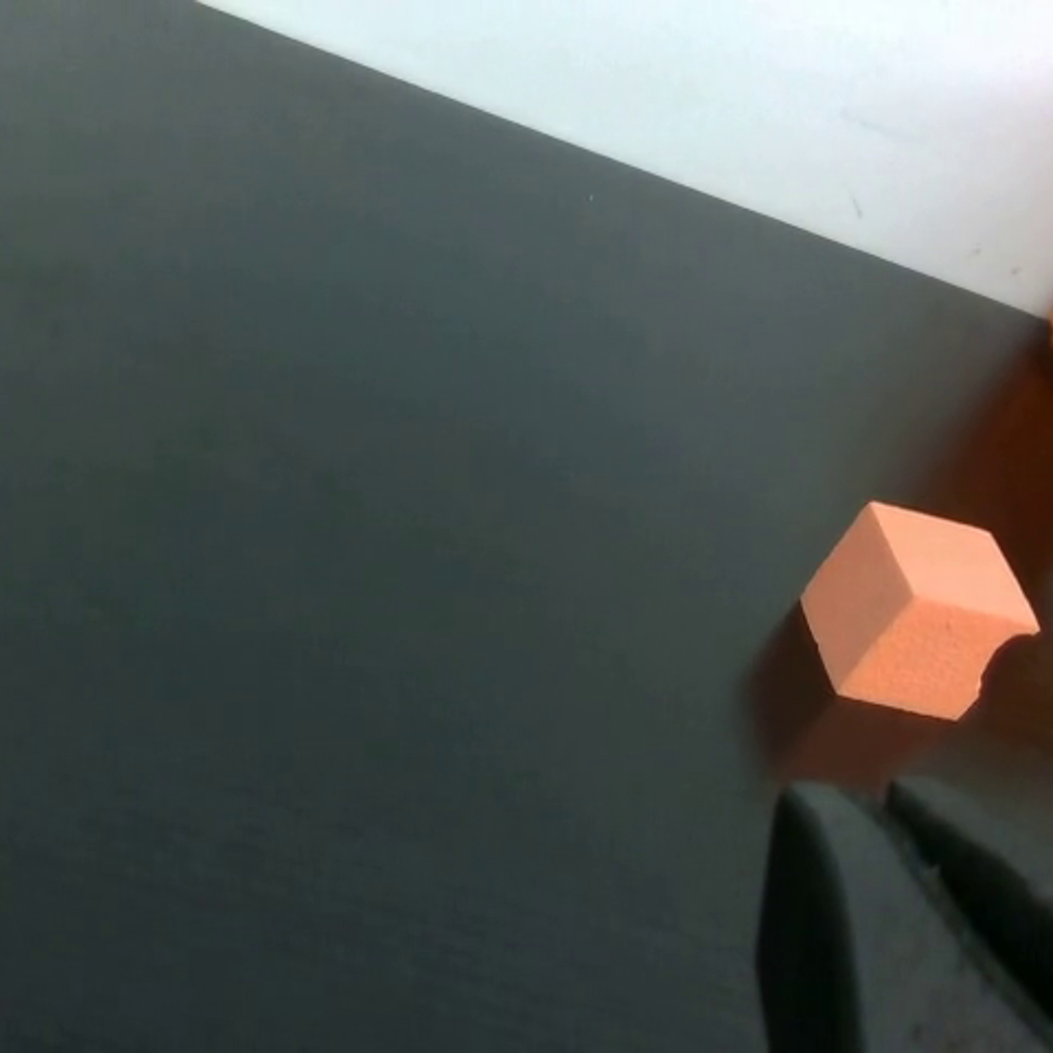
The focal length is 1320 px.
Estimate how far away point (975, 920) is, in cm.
8.8
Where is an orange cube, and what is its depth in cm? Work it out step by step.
Location: (913, 613)
Edge pixels: (838, 696), (984, 531)
Size in the image = √((984 − 838)² + (696 − 531)²) = 220 px
Actual size ≈ 5.8 cm
Distance from the camera = focal length × actual size / size in the image = 1320 × 5.8 / 220 = 34.8 cm
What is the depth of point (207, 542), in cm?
30.8
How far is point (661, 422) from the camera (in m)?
0.42
